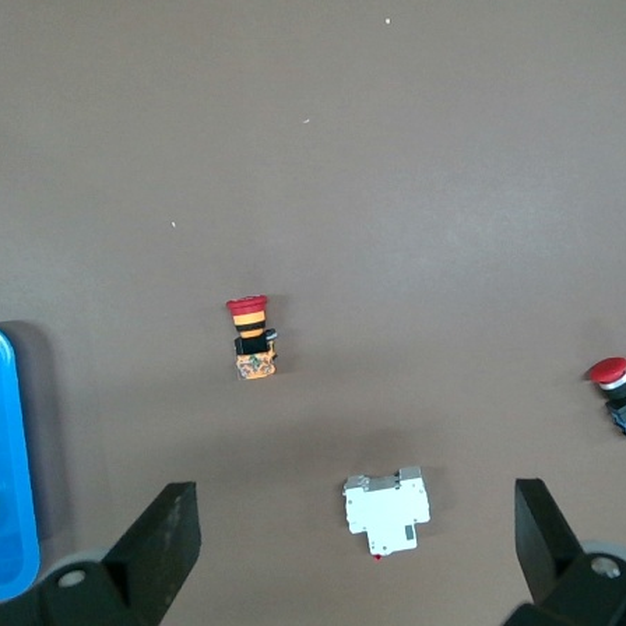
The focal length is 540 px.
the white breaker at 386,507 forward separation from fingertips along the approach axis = 0.324m.
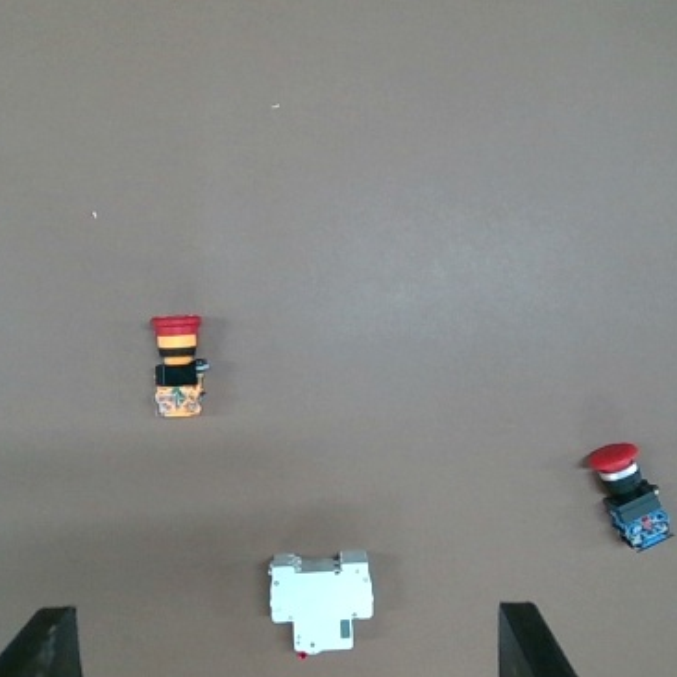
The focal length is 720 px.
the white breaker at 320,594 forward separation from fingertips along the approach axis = 0.359m.
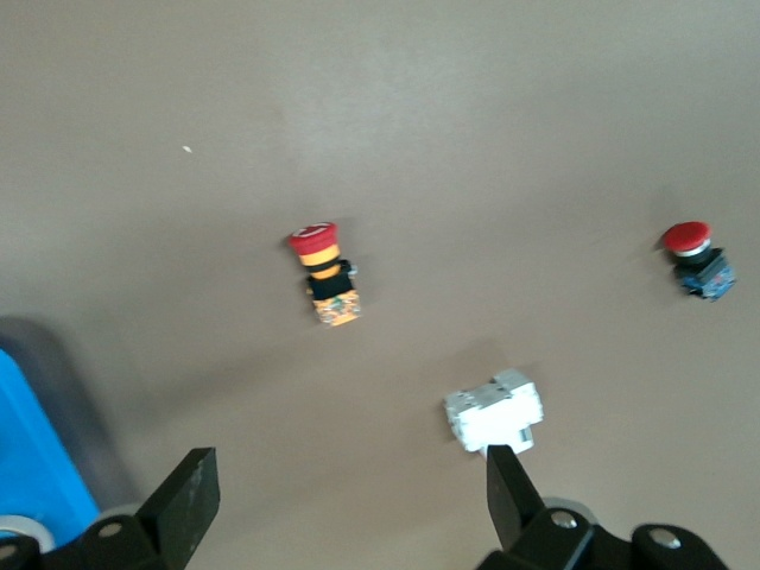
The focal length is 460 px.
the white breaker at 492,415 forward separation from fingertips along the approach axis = 0.239m.
